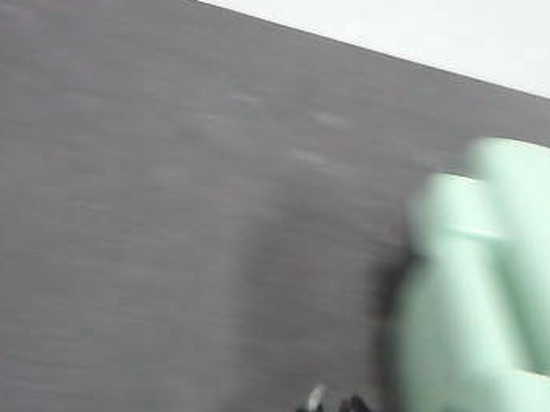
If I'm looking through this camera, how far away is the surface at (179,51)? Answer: Close to 57.1 centimetres.
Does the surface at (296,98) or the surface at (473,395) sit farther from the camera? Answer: The surface at (296,98), I'd say.
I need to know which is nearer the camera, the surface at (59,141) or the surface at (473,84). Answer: The surface at (59,141).
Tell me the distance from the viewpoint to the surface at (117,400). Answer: It's roughly 26.5 centimetres from the lens.
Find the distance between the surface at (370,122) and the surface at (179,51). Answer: Estimated: 15.7 centimetres.
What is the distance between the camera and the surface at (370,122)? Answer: 55.1 centimetres from the camera.
